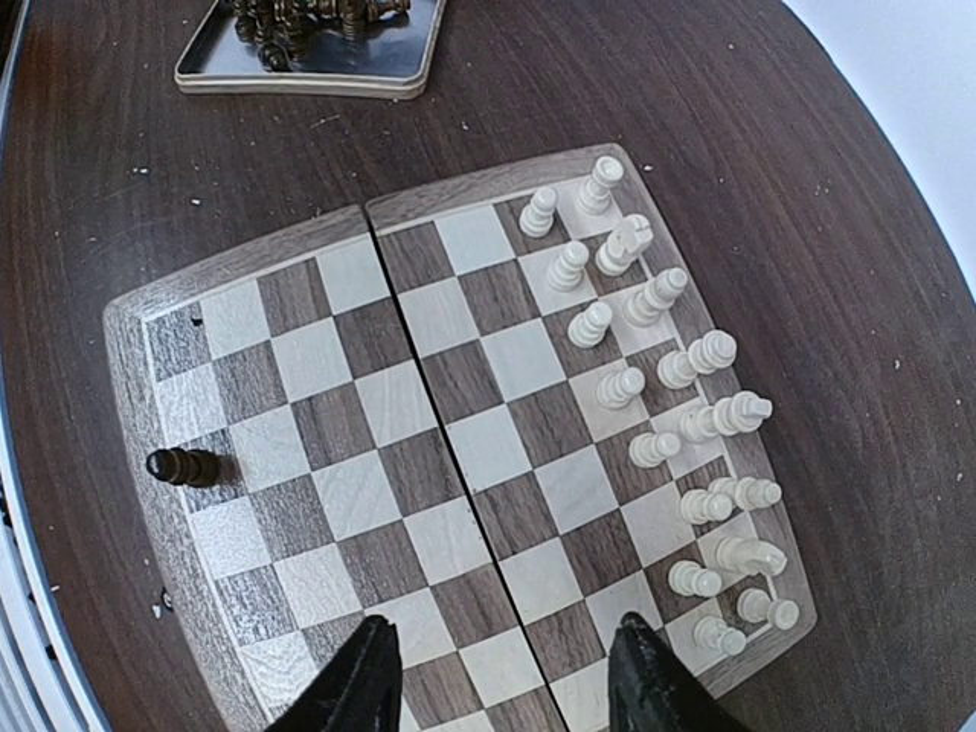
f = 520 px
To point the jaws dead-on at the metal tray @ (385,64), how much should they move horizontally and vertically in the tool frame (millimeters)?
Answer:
Left 72 mm, up 144 mm
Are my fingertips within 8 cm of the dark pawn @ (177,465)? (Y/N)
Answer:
N
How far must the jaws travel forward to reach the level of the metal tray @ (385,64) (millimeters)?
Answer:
273 mm
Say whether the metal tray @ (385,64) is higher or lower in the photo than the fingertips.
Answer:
Higher
